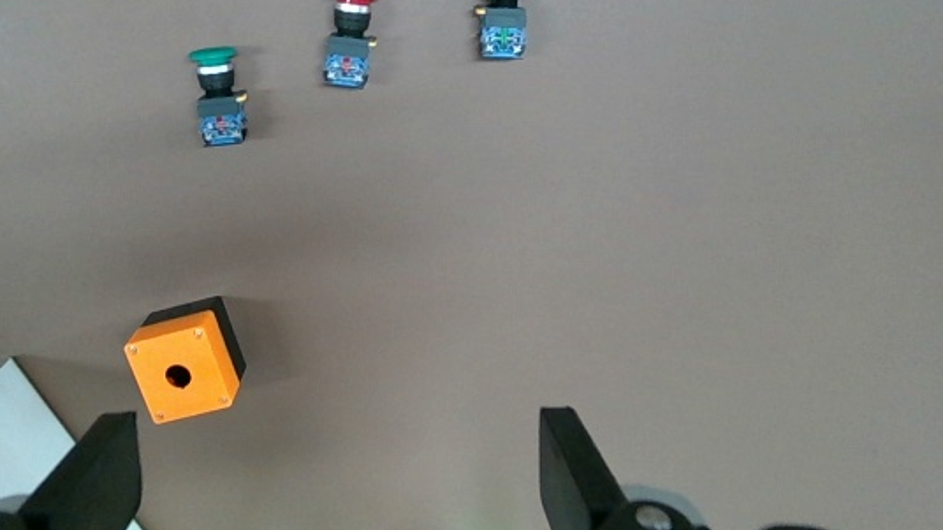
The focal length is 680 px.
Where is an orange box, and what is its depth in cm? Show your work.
Position in the image: (182, 354)
Edge pixels: (168, 309), (203, 413)
Size in pixels = √((203 - 168)² + (413 - 309)²) = 110 px
Physical size ≈ 9.6 cm
Distance = focal length · physical size / size in pixels = 680 · 9.6 / 110 = 59.3 cm
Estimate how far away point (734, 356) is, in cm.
63.3
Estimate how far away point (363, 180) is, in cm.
59.3
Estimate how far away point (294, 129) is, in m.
0.58
